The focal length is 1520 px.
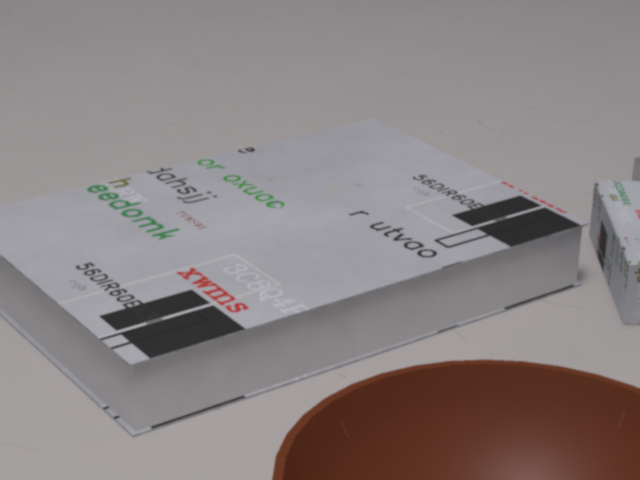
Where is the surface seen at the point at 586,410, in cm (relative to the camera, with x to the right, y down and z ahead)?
(8.7, 5.5, 49.2)

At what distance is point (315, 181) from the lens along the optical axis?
66.1 cm

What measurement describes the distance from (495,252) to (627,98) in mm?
289

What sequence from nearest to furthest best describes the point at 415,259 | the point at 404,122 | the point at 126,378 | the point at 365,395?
the point at 365,395
the point at 126,378
the point at 415,259
the point at 404,122

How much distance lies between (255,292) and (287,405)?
45 millimetres

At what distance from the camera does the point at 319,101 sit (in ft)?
2.757

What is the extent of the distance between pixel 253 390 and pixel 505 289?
122 mm

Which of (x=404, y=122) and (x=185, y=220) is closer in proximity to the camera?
(x=185, y=220)

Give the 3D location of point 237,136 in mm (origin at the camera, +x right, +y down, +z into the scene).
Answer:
(-43, -54, 789)

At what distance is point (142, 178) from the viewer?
0.660m

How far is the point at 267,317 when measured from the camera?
21.47 inches

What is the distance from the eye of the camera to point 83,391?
55.1 centimetres

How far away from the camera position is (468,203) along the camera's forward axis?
2.109 feet

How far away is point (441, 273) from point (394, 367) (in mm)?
43

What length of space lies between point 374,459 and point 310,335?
8.8 cm

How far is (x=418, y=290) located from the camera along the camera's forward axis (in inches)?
23.00

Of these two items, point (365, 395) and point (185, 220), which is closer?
point (365, 395)

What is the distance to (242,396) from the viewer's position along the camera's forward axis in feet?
1.802

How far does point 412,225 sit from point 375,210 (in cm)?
2.1

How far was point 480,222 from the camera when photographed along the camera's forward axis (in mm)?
625

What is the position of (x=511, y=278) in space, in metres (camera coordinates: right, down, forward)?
(0.077, 0.016, 0.614)

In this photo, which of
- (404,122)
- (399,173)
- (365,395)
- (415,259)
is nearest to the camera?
(365,395)
